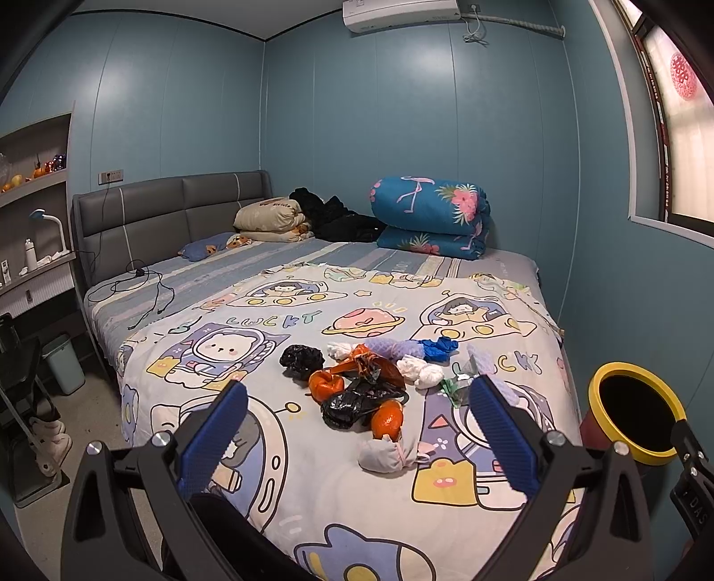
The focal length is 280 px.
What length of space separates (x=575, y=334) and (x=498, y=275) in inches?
27.22

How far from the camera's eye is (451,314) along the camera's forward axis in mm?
697

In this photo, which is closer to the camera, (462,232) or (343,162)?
(462,232)

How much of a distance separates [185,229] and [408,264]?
1.652m

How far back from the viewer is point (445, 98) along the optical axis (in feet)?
4.706

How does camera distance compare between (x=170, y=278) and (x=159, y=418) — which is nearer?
(x=159, y=418)

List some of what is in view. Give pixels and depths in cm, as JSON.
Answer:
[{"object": "beige pillow", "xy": [270, 217], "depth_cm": 192.1}, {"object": "folded flamingo quilt", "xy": [431, 217], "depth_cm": 133.7}, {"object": "brown-orange wrapper", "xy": [371, 364], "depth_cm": 41.9}, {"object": "greenish scrap", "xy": [455, 385], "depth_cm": 42.5}, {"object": "crumpled black bag", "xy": [357, 402], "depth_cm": 36.3}, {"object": "cartoon-printed duvet", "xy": [313, 505], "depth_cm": 24.8}]

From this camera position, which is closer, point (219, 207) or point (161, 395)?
point (161, 395)

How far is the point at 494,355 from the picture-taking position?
51.3 cm

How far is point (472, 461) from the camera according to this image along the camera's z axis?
0.281 m

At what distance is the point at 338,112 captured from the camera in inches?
72.17

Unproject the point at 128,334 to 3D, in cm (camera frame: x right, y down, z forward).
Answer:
(-76.5, 10.5, 67.8)

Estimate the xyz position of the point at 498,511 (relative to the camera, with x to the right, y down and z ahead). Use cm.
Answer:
(15.7, 23.0, 20.9)

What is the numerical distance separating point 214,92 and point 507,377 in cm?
280.3

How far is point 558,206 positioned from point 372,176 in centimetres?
136.3

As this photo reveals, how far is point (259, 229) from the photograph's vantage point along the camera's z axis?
2003 millimetres

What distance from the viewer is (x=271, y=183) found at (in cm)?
239.6

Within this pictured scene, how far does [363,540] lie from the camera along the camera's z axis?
20.6 cm
